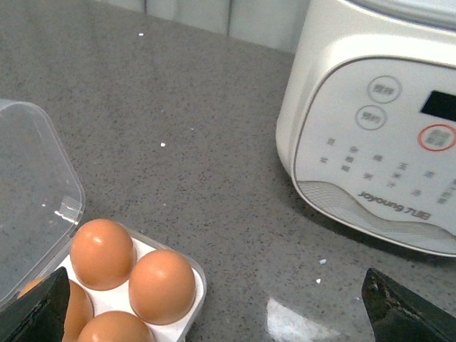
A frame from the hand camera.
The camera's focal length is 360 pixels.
required lateral move for the top egg near (x=102, y=253): Left
the top egg near (x=102, y=253) along-axis offset from the jaw tips: 10.1 centimeters
